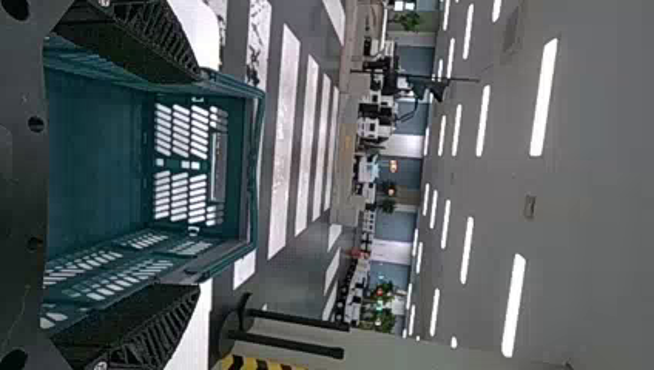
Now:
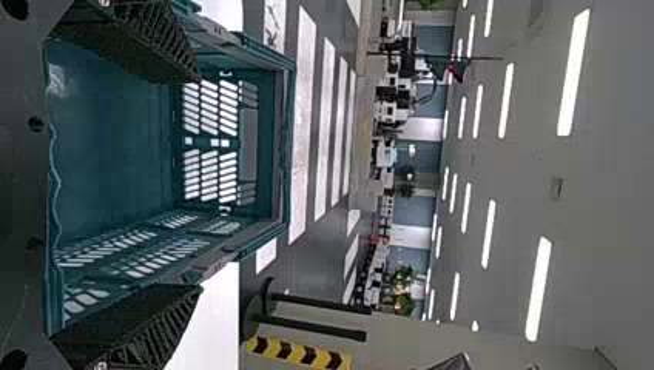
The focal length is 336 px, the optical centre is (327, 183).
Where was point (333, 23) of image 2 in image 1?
[318, 42]
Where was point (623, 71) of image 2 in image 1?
[588, 97]
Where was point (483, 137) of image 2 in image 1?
[462, 156]
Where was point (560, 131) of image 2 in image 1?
[533, 152]
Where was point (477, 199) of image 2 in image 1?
[456, 216]
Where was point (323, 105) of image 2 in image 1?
[305, 121]
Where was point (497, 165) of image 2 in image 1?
[475, 183]
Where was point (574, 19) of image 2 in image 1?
[544, 47]
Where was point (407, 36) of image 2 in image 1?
[390, 55]
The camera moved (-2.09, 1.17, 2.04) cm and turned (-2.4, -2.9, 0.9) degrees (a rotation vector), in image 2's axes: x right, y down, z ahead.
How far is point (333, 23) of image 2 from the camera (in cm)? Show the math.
Match in image 1: (318, 42)
Lens distortion: small
With the camera's turn undone = (318, 42) rotated by (2.4, 2.9, -0.9) degrees = (333, 25)
Shift in y = 25 - 23 = 2 px, too small to triangulate
Depth by eye ~ 423.8 cm
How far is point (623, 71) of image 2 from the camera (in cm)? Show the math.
Match in image 1: (588, 97)
Lens distortion: small
With the camera's turn undone = (588, 97) rotated by (2.4, 2.9, -0.9) degrees = (618, 73)
Shift in x = 618 - 623 = -5 px, too small to triangulate
Depth by eye ~ 271.4 cm
